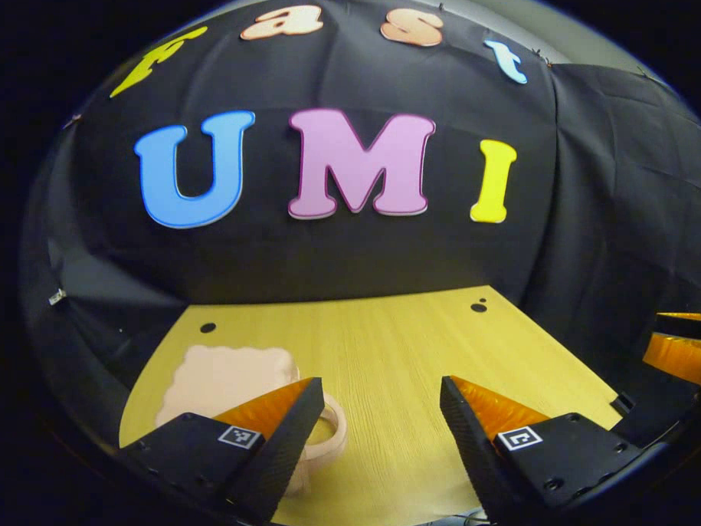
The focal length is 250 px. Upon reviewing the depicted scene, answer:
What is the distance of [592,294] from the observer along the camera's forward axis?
0.61 m

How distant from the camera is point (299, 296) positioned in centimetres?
72.5

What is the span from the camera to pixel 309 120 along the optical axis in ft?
1.58

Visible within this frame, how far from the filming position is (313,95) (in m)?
0.45

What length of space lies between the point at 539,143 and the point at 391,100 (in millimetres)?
562

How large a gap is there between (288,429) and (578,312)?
1116 millimetres

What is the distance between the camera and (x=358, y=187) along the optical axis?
1.889ft

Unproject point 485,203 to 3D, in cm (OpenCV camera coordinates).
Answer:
(39.7, -20.9, 64.8)

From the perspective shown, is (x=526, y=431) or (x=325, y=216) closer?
(x=526, y=431)

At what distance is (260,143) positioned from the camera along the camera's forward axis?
488mm

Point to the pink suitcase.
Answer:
(227,377)

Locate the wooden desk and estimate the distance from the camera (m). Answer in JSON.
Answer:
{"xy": [384, 350], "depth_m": 0.552}

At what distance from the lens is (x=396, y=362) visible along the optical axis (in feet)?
1.68

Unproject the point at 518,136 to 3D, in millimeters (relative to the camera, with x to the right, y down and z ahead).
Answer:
(513, -477, 560)

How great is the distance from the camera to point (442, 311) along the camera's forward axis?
0.69m

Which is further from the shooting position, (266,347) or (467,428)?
(266,347)

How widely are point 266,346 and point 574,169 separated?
1.24 meters

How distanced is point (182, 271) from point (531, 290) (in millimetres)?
1300

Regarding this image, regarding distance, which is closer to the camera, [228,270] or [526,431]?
[526,431]
